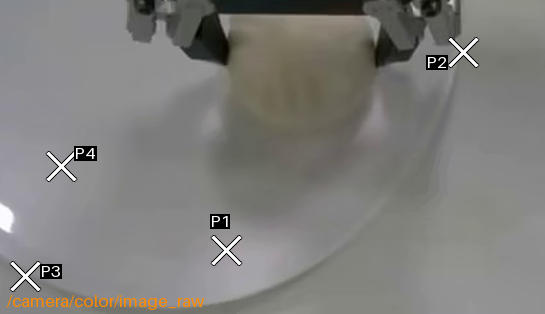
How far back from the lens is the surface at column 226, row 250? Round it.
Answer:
It's about 25 centimeters away.
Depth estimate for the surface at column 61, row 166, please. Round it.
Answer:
It's 27 centimeters away.
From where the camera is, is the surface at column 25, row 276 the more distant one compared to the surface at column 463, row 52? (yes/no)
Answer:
yes
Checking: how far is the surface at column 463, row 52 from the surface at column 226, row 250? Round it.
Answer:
Straight line: 17 centimeters.
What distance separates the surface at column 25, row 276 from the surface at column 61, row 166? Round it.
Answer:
It's about 7 centimeters.
